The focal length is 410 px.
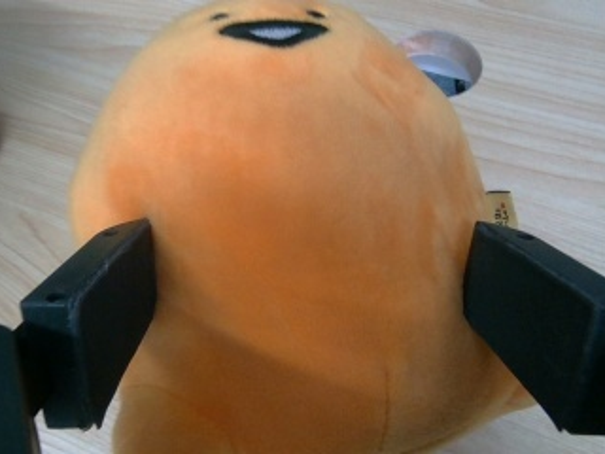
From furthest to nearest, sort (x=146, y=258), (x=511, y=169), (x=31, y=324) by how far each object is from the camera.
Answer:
(x=511, y=169)
(x=146, y=258)
(x=31, y=324)

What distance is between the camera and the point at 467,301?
100 millimetres

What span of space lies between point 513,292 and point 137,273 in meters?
0.077

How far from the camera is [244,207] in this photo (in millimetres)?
91

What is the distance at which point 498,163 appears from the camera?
20.0cm

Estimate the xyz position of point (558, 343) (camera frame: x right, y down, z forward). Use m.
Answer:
(0.044, 0.020, 0.075)

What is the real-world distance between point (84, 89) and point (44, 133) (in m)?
0.035

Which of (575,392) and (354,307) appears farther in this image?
(354,307)

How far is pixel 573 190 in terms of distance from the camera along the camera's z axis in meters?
0.193

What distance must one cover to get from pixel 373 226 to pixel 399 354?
0.029 m

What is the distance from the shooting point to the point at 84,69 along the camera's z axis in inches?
9.41

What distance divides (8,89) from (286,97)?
230 mm

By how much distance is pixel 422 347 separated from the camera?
0.095 meters

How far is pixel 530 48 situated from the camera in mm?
230

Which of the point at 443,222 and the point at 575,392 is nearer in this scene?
the point at 575,392

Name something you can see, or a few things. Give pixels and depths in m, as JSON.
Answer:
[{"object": "plush toy", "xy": [293, 190], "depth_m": 0.091}]

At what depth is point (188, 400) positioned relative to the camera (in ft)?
0.306

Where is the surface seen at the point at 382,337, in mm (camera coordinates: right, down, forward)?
(18, 25, 93)
